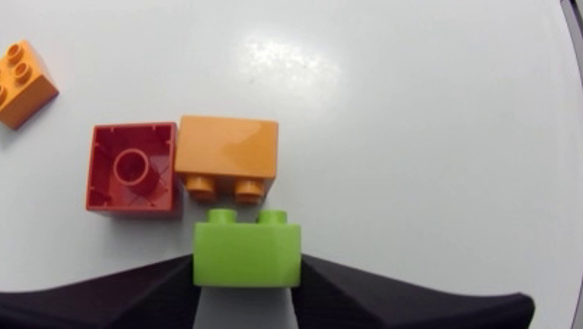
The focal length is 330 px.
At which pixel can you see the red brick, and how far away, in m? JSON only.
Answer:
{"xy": [132, 171], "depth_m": 0.109}

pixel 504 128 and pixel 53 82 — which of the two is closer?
pixel 53 82

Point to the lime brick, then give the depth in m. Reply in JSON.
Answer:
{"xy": [247, 244], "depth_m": 0.094}

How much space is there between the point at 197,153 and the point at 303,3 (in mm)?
110

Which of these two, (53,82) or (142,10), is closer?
(53,82)

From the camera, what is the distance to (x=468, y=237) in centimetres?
13.8

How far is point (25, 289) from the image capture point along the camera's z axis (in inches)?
3.89

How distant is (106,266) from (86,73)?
0.302ft

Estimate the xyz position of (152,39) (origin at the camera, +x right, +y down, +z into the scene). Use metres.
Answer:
(-0.066, -0.062, 0.141)

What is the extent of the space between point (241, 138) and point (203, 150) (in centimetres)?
1.3

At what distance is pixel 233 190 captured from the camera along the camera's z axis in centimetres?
10.8

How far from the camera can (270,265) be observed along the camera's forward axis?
0.094 m

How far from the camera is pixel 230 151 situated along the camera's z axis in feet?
0.325

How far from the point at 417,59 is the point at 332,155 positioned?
7.8cm

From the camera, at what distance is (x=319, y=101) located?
0.144 meters

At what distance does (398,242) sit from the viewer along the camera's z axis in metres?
0.132

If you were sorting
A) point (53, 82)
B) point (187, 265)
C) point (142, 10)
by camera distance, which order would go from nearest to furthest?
point (187, 265)
point (53, 82)
point (142, 10)

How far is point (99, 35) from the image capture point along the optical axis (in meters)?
0.138

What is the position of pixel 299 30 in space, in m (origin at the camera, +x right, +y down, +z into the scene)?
(0.005, -0.067, 0.154)
